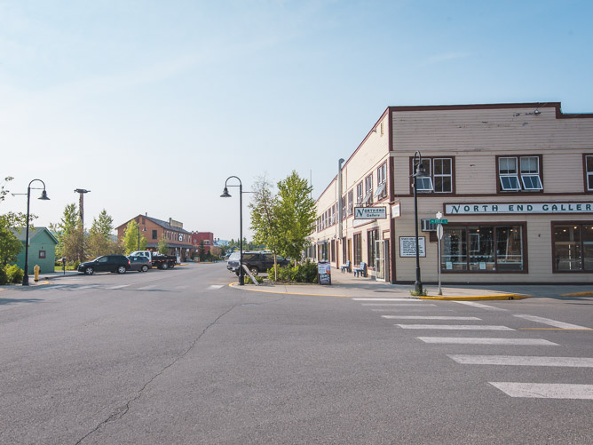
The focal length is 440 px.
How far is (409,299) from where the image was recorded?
53.0ft

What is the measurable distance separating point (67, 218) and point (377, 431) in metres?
71.6

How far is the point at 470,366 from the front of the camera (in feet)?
22.2

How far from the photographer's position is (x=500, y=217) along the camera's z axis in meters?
22.2

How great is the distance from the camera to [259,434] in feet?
13.7

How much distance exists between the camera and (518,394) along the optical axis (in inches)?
213

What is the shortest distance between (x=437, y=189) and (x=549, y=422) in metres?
18.8

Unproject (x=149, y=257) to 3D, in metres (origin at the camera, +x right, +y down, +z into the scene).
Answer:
(-17.27, 4.07, 51.10)

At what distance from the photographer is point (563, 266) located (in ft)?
72.7

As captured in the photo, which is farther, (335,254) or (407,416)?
(335,254)

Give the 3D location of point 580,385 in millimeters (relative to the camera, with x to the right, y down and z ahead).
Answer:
(3737, 2141, 5812)

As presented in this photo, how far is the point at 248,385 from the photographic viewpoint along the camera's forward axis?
5.68 meters

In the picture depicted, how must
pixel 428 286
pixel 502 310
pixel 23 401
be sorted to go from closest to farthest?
pixel 23 401
pixel 502 310
pixel 428 286

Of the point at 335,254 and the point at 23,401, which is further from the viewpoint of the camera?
the point at 335,254

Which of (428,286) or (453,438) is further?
(428,286)

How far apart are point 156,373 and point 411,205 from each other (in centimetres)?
1791

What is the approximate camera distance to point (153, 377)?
6.02m

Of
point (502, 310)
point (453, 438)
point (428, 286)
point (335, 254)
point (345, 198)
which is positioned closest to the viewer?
point (453, 438)

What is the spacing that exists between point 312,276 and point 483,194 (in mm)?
9691

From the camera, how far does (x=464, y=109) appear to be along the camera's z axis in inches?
890

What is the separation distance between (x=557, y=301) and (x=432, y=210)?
24.5 ft

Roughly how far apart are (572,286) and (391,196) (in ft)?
31.5

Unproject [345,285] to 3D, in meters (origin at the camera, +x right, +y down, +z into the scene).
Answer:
(2.50, 3.20, 22.21)
